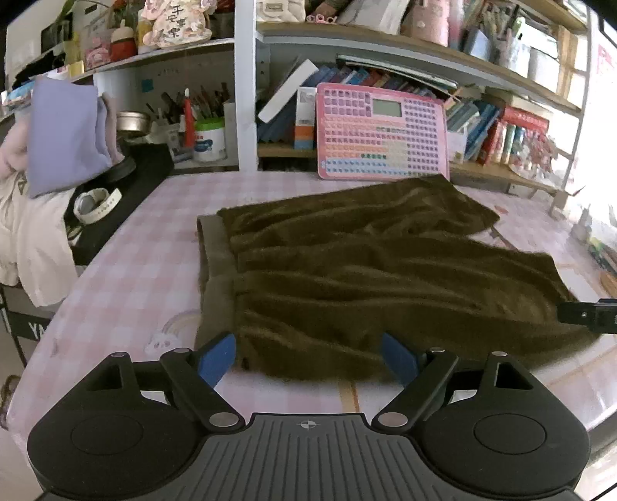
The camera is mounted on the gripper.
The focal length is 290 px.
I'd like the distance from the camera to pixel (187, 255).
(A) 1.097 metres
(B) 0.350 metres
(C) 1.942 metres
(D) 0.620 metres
(B)
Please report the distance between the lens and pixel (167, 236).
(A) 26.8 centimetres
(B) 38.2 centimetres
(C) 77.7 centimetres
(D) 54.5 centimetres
(B)
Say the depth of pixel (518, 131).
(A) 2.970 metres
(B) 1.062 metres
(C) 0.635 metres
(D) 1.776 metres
(C)
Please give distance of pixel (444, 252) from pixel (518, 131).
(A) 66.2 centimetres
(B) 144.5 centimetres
(A)
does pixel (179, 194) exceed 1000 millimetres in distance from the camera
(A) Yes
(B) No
(B)
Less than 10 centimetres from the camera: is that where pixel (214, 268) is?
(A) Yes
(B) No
(B)
